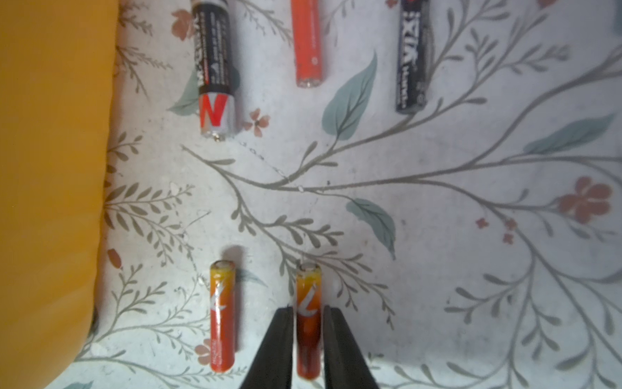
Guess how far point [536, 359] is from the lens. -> 0.096 m.
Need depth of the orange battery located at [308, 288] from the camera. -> 0.091 m.
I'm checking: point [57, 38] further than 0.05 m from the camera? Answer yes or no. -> Yes.
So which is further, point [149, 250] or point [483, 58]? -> Point [149, 250].
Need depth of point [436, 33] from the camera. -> 0.086 m.
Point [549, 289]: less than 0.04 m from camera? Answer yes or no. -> No.
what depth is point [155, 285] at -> 0.112 m.
